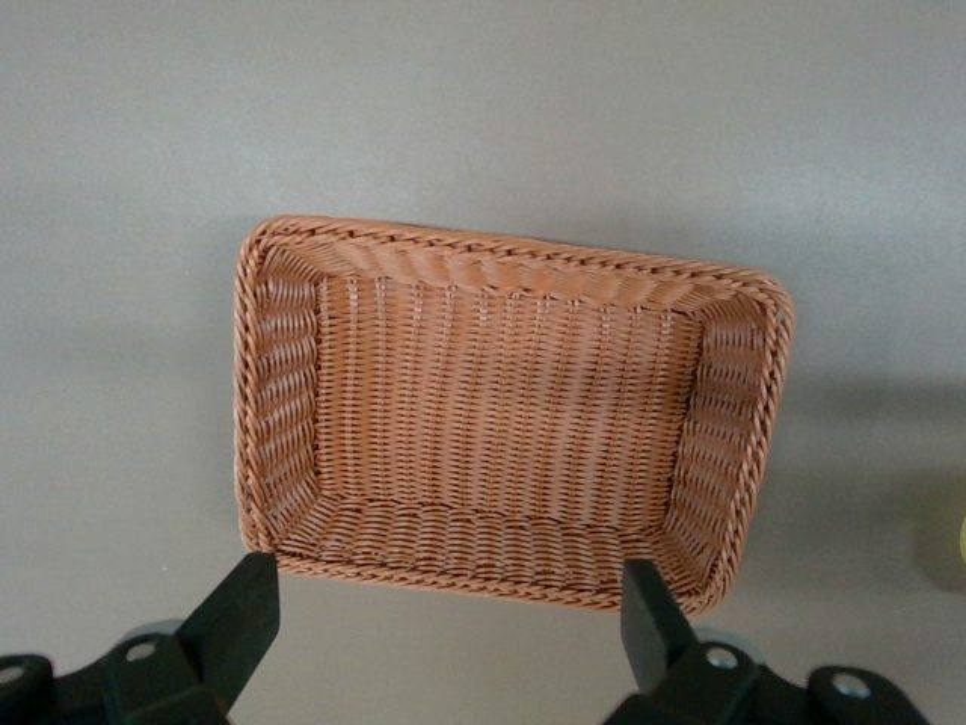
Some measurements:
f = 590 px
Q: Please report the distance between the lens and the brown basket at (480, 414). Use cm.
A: It's roughly 43.5 centimetres from the lens.
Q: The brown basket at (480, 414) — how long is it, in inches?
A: I'd put the brown basket at (480, 414) at 13.4 inches.
